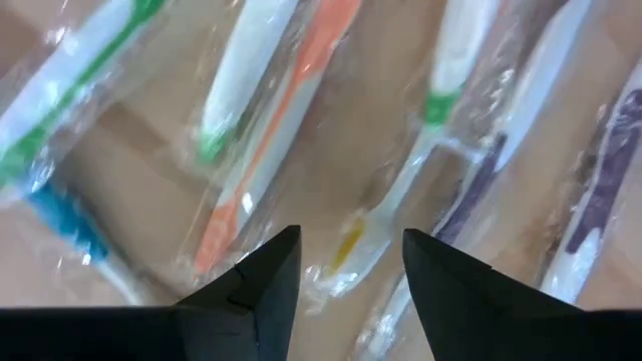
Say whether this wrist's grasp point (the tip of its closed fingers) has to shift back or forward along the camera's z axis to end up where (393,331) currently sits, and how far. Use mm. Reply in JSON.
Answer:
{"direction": "forward", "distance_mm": 20}

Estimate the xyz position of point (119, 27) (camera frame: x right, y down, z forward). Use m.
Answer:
(-0.063, -0.048, 0.099)

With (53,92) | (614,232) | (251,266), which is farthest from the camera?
(614,232)

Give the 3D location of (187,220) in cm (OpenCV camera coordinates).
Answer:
(-4.9, 1.3, 11.6)

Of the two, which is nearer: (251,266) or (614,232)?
(251,266)

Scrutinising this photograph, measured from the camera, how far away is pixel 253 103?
0.347ft

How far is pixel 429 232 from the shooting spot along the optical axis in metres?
0.121

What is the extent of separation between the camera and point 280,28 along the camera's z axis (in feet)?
0.312

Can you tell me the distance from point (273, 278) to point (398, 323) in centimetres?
8.0

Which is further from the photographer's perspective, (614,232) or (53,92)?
(614,232)

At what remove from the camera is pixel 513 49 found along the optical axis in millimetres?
106

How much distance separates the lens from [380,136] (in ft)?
0.364

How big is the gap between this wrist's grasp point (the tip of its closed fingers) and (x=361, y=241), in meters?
0.011

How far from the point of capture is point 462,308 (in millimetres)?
70

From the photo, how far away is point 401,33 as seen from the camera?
104mm

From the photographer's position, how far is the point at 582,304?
5.18 inches

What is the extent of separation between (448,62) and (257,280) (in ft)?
0.286

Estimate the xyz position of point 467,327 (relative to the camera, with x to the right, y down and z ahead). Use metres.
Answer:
(0.031, 0.030, 0.068)

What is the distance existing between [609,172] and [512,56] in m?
0.057

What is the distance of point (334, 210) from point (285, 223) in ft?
0.059

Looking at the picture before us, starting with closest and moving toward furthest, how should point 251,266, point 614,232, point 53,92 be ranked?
point 251,266, point 53,92, point 614,232

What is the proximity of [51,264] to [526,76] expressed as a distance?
0.183m

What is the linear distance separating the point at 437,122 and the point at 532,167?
0.041 m

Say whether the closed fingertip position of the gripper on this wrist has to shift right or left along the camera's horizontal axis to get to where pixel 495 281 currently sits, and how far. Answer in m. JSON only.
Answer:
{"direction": "right", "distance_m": 0.026}

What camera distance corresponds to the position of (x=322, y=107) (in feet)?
0.354

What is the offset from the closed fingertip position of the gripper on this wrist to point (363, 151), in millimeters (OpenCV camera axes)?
(4, -30, 3)

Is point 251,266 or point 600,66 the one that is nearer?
point 251,266
